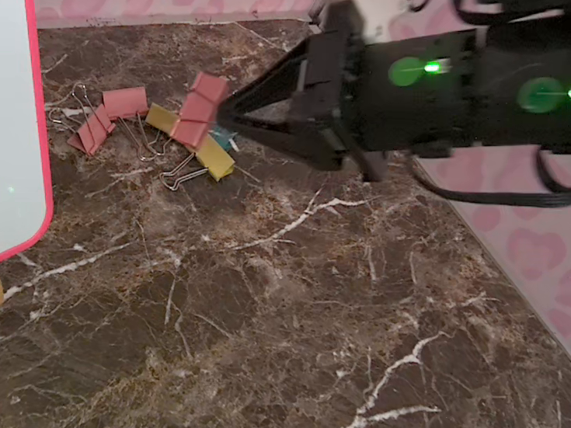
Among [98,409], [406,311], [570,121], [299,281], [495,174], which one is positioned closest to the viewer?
[570,121]

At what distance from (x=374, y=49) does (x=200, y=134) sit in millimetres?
264

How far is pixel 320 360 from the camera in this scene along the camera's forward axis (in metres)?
0.477

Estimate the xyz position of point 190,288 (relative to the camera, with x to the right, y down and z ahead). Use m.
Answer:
(-0.085, 0.061, 0.448)

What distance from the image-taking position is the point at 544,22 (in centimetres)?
26.7

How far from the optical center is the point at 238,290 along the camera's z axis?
0.473m

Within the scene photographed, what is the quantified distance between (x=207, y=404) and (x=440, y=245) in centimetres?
36.2

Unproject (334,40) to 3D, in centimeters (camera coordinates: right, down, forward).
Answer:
(2.1, -8.5, 29.7)

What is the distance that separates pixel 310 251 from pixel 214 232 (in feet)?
0.345

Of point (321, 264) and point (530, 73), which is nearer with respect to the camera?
point (530, 73)

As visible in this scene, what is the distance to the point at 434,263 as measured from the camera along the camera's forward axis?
634mm

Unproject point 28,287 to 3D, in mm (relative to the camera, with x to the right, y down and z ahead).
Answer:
(-199, 53, 370)

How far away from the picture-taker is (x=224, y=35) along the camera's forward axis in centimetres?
70.1

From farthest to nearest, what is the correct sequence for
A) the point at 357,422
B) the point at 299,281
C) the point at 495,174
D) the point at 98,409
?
the point at 495,174 > the point at 299,281 > the point at 357,422 > the point at 98,409

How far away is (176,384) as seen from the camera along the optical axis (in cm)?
39.2

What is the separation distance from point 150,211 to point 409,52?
0.885ft

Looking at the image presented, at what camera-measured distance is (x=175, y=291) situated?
43.8cm

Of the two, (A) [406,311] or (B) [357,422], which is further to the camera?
(A) [406,311]

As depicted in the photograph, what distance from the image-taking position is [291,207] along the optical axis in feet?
1.877

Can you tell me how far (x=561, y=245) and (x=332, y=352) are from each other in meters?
0.379

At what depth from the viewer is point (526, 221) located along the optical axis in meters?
0.757

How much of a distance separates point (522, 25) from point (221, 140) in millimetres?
334

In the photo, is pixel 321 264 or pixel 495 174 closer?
pixel 321 264
